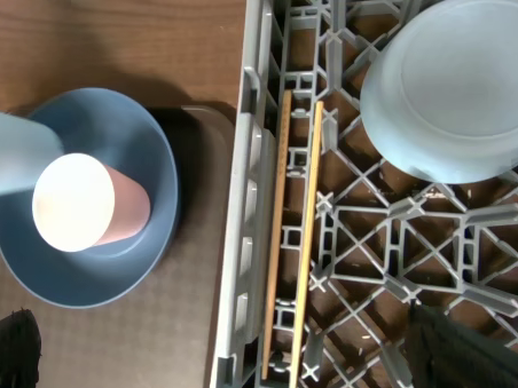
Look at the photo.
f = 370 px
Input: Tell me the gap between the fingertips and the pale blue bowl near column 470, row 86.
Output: about 0.212 metres
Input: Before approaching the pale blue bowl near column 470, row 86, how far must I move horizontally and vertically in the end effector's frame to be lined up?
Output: right: 0.145 metres, up: 0.045 metres
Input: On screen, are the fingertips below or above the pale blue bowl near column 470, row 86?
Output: below
